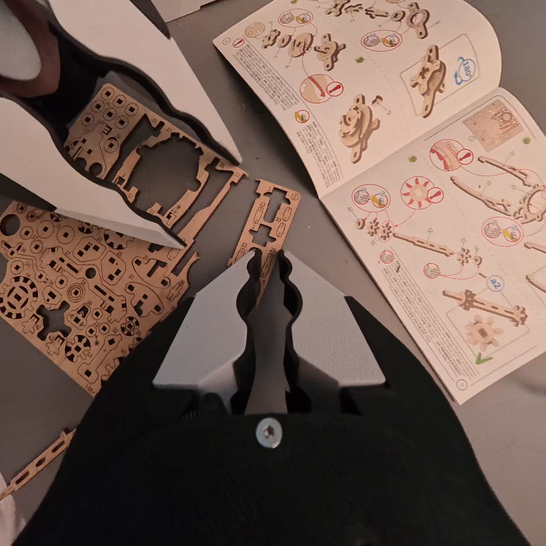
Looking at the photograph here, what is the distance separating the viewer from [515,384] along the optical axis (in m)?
0.138

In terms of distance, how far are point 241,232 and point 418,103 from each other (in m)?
0.139

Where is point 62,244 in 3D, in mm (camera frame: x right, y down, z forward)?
(-150, -20, 164)

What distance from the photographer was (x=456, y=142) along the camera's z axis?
0.497ft

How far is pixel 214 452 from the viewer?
4.7cm

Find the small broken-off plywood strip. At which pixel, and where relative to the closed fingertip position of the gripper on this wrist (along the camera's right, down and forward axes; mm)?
(270,218), offset (0, -24, 6)

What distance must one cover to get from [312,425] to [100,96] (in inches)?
9.85

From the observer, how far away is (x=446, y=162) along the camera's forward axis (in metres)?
0.151

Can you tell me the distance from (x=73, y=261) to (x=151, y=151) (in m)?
0.096

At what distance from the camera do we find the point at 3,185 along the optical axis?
3.53 inches

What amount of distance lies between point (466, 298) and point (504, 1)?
0.207 meters

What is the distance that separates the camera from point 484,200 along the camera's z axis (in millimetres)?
148

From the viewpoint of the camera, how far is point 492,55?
0.144m

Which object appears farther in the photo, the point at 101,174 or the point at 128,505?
the point at 101,174

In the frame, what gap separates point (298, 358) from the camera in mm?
71

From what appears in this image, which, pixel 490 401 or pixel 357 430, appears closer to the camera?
pixel 357 430

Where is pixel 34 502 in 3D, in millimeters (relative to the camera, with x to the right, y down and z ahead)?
(-158, 152, 152)

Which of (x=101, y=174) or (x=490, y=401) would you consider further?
(x=101, y=174)
